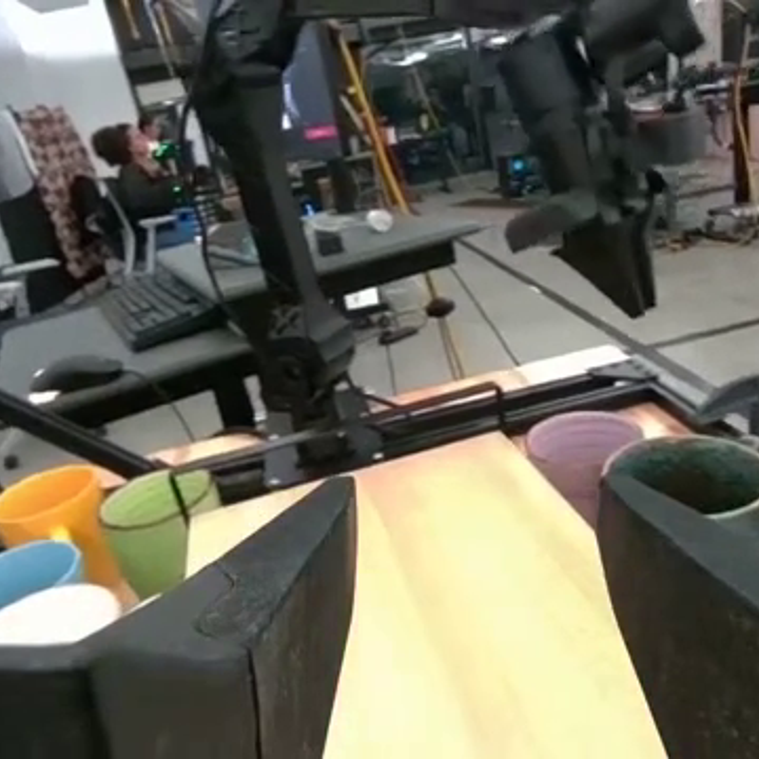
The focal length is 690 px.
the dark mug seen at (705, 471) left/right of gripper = right
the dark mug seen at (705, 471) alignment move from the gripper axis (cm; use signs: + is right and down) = (17.4, 15.5)
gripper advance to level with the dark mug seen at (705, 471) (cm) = 30.5
